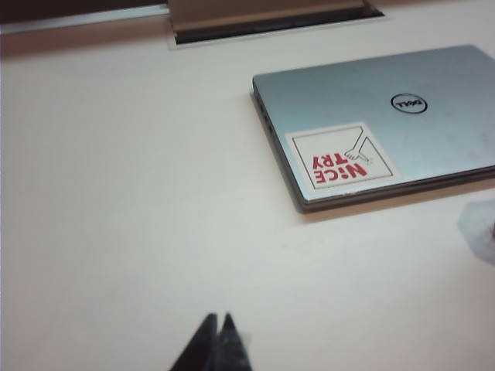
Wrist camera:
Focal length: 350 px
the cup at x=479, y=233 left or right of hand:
right
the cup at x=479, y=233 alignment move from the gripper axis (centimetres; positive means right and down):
(20.3, 10.4)
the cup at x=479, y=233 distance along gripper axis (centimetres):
18.5
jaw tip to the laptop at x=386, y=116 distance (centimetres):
35.4
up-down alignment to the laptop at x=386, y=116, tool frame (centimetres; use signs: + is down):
4.2
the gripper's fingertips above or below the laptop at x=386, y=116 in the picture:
below
